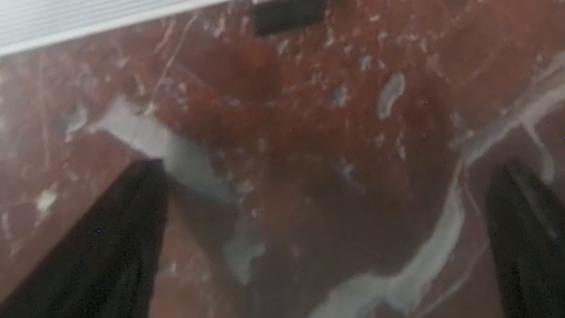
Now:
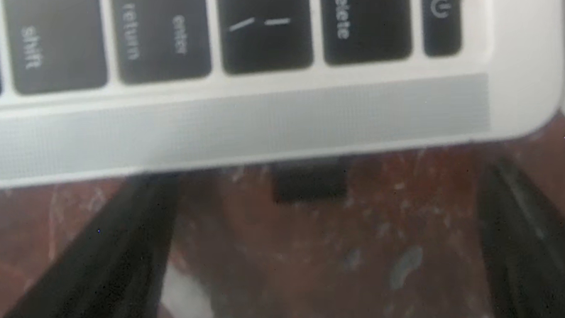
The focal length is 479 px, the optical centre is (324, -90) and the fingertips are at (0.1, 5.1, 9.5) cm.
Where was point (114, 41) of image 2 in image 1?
out of view
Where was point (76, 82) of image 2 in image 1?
out of view
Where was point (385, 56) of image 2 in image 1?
out of view
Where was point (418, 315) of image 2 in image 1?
[408, 140]
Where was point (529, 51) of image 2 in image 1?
out of view
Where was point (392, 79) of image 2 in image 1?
out of view
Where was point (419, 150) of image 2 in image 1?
out of view
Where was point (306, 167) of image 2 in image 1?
out of view
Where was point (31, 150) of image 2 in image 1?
[9, 17]
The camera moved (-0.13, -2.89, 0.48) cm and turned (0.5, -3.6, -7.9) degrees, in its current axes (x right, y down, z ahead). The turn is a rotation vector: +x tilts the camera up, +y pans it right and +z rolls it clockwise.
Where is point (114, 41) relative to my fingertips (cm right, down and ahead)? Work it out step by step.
In image 1: out of view, so can't triangulate
Estimated depth ≈ 8.6 cm
Right of the camera ≈ -3.8 cm
Down from the camera ≈ 2.2 cm
Offset = (right, down, depth) - fingertips = (-3.8, 2.2, 8.6) - (0.1, 5.1, 9.5) = (-3.9, -2.9, -0.9) cm
If I closed now, would that point be between the fingertips? no
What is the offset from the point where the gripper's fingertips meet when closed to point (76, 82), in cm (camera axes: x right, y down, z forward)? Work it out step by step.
In image 1: out of view, so can't triangulate
Estimated depth ≈ 8.7 cm
Right of the camera ≈ -4.5 cm
Down from the camera ≈ 2.9 cm
Offset = (right, down, depth) - fingertips = (-4.5, 2.9, 8.7) - (0.1, 5.1, 9.5) = (-4.6, -2.2, -0.8) cm
If I closed now, would that point be between the fingertips? no
